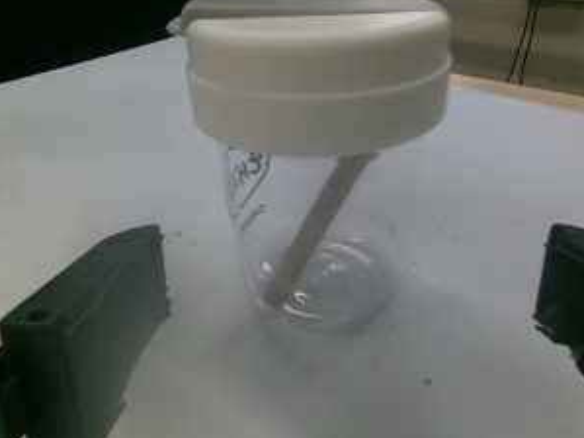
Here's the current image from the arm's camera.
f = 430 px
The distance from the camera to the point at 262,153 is 11 centimeters.
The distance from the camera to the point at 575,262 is 8 centimeters.
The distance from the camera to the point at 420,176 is 27 centimeters.
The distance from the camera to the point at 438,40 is 11 centimeters.
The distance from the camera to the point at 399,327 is 17 centimeters.
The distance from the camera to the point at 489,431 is 13 centimeters.
